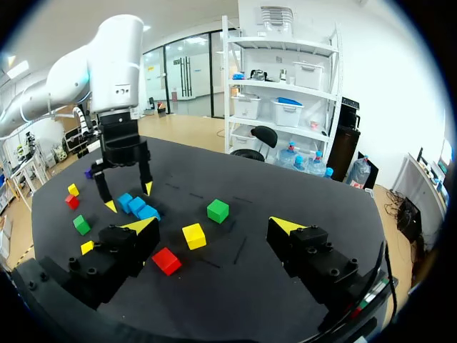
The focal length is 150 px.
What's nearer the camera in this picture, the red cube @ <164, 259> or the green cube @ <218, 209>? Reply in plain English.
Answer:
Of the two, the red cube @ <164, 259> and the green cube @ <218, 209>, the one nearest the camera is the red cube.
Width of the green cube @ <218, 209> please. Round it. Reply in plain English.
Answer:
The width of the green cube @ <218, 209> is 4 cm.
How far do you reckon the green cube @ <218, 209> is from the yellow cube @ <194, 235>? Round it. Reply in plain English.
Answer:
From the green cube @ <218, 209> to the yellow cube @ <194, 235> it is 7 cm.
